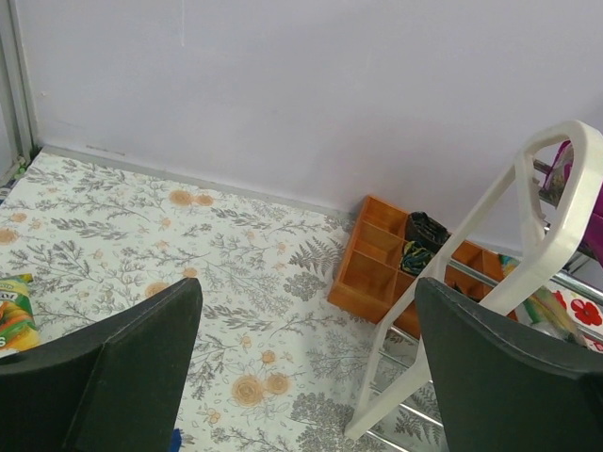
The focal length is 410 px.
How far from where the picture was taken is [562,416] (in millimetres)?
61

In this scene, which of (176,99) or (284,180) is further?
(284,180)

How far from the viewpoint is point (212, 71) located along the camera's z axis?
632 millimetres

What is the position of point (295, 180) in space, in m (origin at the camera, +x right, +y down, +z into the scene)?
(-0.011, -0.088, 0.785)

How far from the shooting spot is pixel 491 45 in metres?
0.611

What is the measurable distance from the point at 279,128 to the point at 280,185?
0.417ft

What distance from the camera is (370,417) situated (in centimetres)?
46.0

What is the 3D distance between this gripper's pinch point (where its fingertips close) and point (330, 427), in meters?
0.432

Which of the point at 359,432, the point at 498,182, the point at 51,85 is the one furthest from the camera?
the point at 51,85

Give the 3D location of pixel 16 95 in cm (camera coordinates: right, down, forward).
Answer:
(-44.0, -20.1, 63.8)

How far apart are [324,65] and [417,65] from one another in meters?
0.147

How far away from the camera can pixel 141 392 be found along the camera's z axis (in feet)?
0.319

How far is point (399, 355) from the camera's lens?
619mm

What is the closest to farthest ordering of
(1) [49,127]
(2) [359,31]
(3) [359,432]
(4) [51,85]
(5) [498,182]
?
(5) [498,182] < (3) [359,432] < (2) [359,31] < (4) [51,85] < (1) [49,127]

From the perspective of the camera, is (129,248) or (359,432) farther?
(129,248)

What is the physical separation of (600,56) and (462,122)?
0.745 feet

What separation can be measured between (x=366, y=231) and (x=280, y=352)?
29.2 cm

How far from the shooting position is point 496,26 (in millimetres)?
591

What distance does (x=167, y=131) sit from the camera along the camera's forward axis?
70.5 centimetres

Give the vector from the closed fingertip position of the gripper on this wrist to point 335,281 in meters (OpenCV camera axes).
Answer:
(0.051, 0.066, 0.486)

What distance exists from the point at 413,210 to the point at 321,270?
0.275 metres

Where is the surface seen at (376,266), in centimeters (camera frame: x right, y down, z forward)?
(12.8, 7.0, 68.4)

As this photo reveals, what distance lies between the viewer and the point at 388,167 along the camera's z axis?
768 millimetres

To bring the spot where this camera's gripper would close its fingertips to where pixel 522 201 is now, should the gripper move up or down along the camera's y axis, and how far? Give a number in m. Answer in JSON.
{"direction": "up", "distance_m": 0.042}

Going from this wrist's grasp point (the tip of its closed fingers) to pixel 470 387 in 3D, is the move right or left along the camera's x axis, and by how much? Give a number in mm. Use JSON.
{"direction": "right", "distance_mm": 38}

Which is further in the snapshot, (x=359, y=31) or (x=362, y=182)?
(x=362, y=182)

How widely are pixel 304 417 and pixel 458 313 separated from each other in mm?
463
